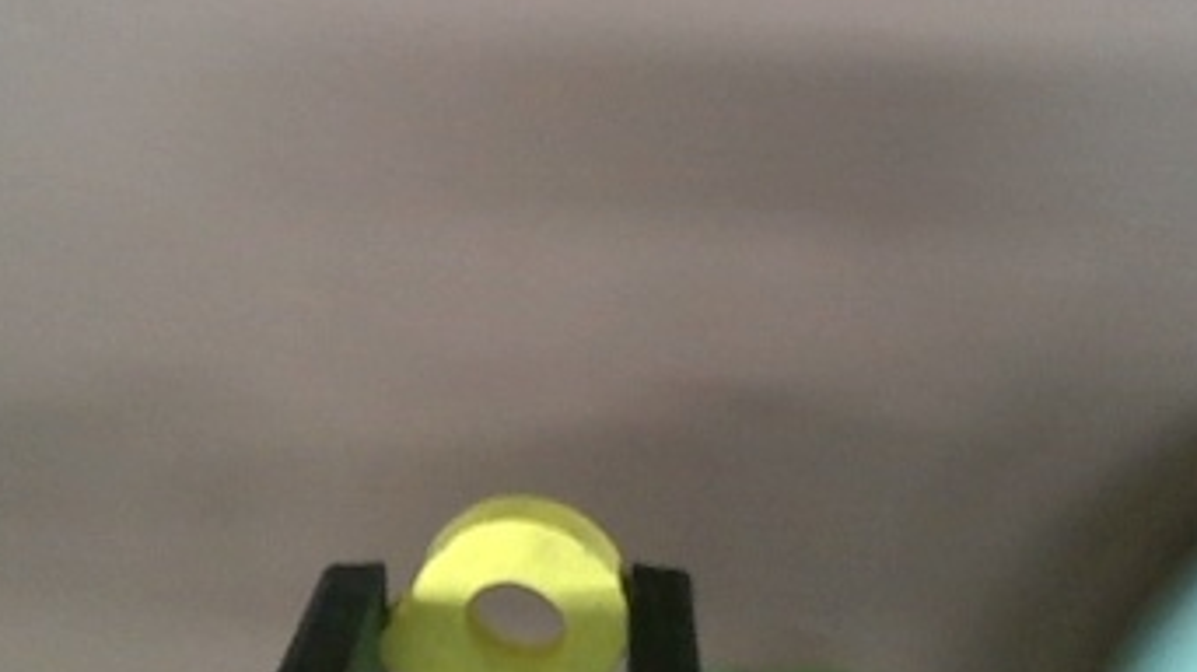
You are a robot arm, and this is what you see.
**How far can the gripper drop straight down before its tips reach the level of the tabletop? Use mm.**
83 millimeters

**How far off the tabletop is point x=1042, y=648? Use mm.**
0 millimeters

